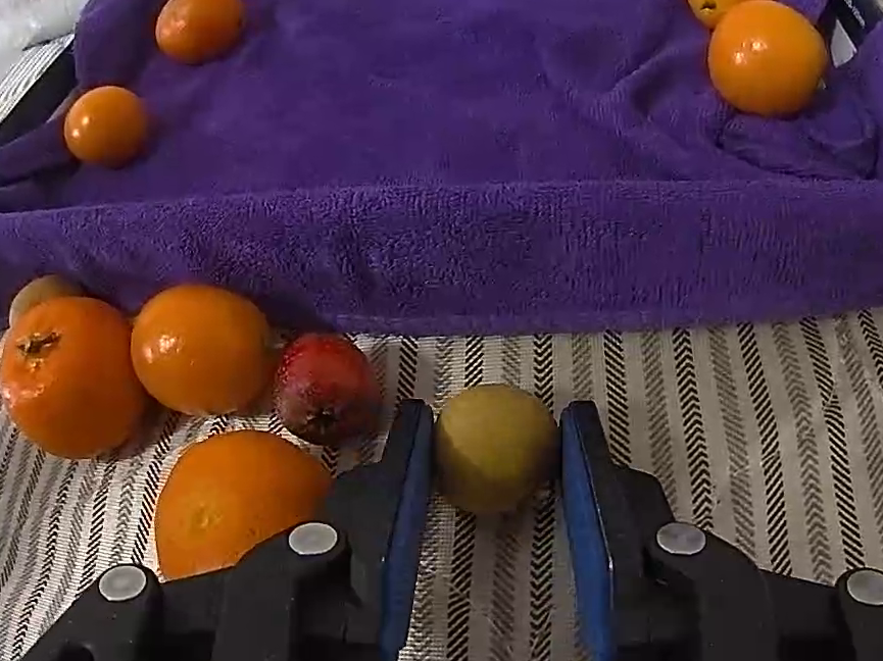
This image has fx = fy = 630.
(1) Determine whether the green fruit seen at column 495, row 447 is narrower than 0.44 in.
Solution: no
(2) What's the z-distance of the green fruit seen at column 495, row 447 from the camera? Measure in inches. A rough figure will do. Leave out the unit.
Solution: 4
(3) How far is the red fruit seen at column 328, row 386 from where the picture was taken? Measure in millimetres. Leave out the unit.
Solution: 122
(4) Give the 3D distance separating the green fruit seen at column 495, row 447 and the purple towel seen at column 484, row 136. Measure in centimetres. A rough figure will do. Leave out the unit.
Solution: 10
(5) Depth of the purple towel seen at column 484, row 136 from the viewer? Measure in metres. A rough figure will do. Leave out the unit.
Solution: 0.18
